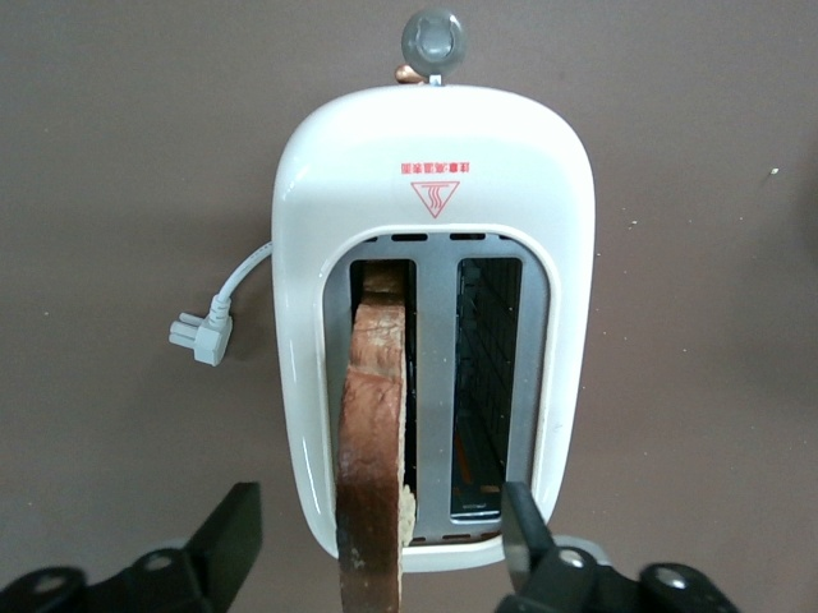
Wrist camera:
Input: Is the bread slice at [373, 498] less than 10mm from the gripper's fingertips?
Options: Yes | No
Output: No
